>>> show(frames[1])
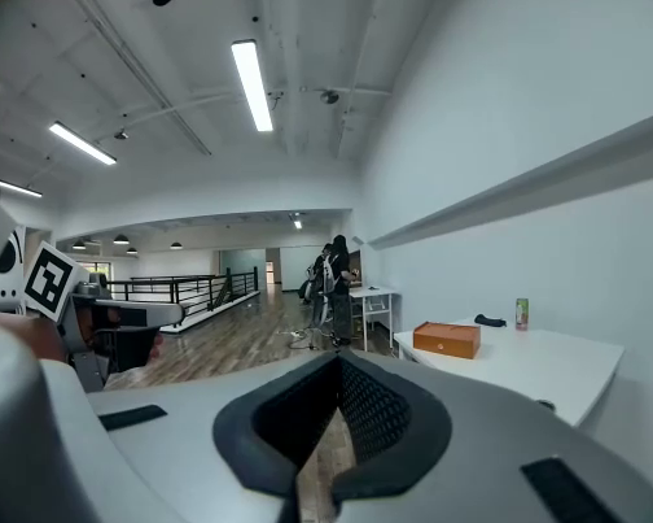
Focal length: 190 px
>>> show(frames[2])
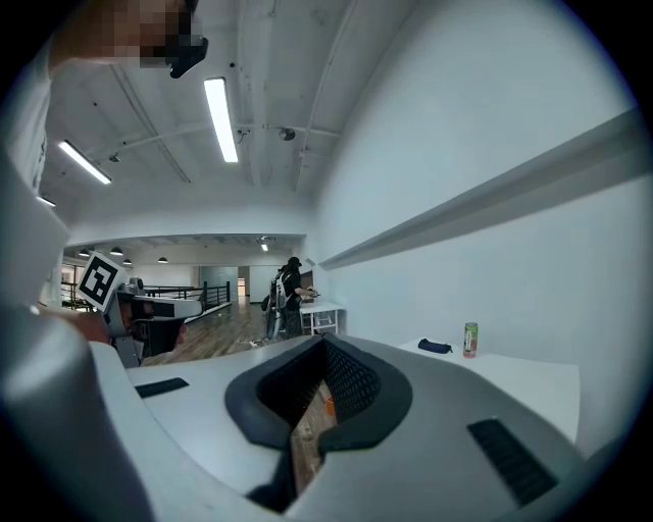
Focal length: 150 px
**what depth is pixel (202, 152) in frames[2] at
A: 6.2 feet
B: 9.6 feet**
A

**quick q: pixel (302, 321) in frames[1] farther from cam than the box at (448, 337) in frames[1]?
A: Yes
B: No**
A

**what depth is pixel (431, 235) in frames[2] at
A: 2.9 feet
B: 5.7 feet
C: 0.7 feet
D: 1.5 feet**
A

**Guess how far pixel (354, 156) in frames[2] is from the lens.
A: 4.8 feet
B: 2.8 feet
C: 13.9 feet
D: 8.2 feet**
A

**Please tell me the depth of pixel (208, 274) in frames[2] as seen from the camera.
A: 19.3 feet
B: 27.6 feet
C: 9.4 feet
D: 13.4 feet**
D

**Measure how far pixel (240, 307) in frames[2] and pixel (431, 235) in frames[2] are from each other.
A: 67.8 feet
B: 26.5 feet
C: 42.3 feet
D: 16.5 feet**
D

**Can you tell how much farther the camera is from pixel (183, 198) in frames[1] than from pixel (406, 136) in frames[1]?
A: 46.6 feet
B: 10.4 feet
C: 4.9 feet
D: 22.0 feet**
C

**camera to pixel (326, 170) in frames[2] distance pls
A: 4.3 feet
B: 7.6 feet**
B

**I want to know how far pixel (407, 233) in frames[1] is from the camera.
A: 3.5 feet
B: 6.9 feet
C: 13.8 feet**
B

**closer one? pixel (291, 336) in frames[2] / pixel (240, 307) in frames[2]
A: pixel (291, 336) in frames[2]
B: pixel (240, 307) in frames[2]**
A

